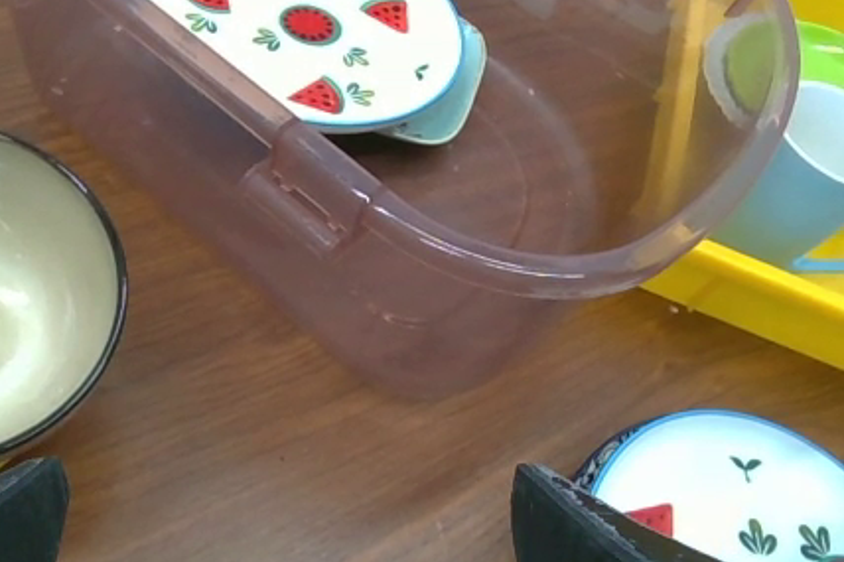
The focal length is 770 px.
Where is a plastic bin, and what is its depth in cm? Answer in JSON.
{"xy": [419, 259], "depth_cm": 27.9}
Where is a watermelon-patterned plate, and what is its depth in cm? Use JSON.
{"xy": [322, 12], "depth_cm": 50.3}
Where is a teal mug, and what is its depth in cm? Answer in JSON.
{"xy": [839, 166], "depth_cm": 43.3}
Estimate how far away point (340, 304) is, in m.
0.362
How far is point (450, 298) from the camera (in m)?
0.308
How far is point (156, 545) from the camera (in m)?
0.356
